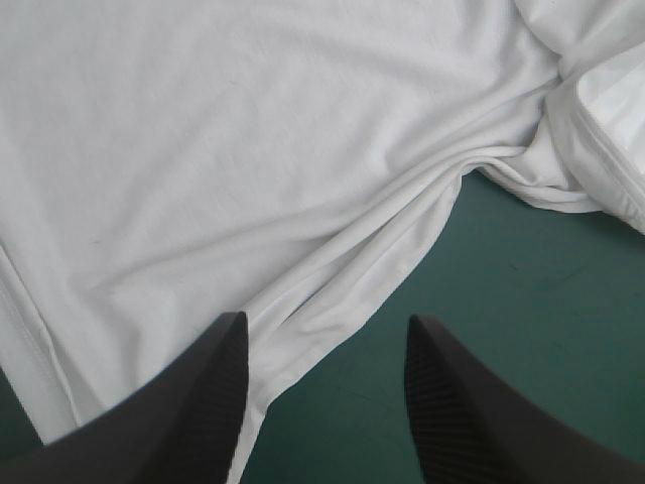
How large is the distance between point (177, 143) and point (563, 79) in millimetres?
220

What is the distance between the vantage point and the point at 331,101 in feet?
0.946

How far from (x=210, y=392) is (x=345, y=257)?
196mm

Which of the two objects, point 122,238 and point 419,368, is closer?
point 419,368

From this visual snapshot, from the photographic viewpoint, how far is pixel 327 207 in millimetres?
285

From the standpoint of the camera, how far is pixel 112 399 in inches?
10.88

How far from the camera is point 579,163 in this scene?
26.5 centimetres

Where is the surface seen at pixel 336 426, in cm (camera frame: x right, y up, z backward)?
(0.8, -12.0, -29.0)

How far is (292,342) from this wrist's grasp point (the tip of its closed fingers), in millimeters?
165

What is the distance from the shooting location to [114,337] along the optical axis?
280 millimetres

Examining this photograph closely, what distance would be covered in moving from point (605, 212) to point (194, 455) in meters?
0.284

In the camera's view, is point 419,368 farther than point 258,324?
No

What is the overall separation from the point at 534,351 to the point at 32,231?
0.297 meters

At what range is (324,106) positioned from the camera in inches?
11.35

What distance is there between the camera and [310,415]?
29.0 cm

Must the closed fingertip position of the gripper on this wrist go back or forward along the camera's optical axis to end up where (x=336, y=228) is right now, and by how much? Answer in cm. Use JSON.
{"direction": "forward", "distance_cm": 15.9}

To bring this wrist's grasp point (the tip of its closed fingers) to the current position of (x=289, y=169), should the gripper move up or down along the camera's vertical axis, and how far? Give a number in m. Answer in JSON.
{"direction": "up", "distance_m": 0.060}

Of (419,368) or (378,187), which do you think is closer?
(419,368)

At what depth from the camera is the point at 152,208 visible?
28.6 centimetres

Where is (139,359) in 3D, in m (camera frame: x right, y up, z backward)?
(-0.101, -0.078, -0.279)

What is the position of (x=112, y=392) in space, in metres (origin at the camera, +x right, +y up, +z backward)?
(-0.115, -0.096, -0.277)

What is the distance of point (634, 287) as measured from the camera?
0.295m

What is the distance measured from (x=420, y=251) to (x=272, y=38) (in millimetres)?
149

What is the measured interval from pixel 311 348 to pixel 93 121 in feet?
0.590

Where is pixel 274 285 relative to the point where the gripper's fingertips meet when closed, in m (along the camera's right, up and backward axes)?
(-0.027, -0.005, -0.154)
